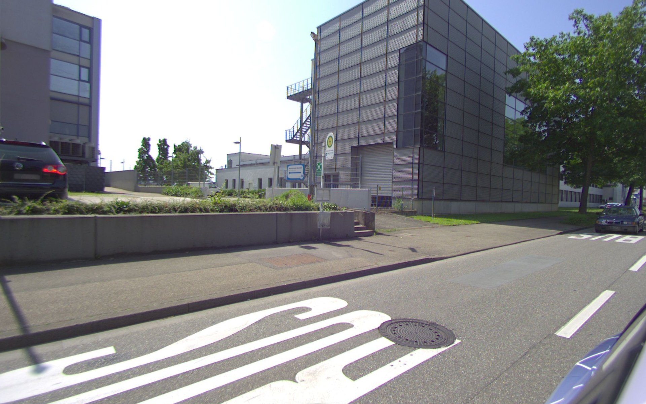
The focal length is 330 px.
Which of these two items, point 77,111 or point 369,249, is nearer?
point 369,249

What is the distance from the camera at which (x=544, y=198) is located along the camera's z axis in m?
39.0

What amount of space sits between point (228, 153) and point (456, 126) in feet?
147

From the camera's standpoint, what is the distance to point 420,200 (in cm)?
2181

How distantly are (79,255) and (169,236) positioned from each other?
1.63 meters

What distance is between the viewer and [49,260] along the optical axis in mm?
5986

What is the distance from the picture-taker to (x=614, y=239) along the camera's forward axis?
43.5ft

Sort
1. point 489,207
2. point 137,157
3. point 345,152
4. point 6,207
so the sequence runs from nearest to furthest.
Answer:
point 6,207 → point 345,152 → point 489,207 → point 137,157

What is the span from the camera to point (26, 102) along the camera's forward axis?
50.6 feet

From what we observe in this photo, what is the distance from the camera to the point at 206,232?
7.89 meters

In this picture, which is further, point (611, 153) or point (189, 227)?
point (611, 153)

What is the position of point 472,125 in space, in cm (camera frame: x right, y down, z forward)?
(1218, -553, 2637)

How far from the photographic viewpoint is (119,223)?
673 cm

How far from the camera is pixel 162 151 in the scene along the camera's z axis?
246ft

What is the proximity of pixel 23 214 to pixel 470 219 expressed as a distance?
19.7 meters

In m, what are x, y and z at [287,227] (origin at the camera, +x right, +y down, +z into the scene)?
(-0.89, 0.79, 9.45)

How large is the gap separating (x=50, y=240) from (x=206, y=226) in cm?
288

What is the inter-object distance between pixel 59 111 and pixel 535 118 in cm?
3659

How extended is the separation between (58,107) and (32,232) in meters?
26.5

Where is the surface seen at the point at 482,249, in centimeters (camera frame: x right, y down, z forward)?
(505, 152, 1029)

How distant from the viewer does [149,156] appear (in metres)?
72.7

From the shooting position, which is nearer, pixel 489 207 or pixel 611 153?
pixel 611 153

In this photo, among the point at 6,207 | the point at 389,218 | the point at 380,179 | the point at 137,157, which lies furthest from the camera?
the point at 137,157
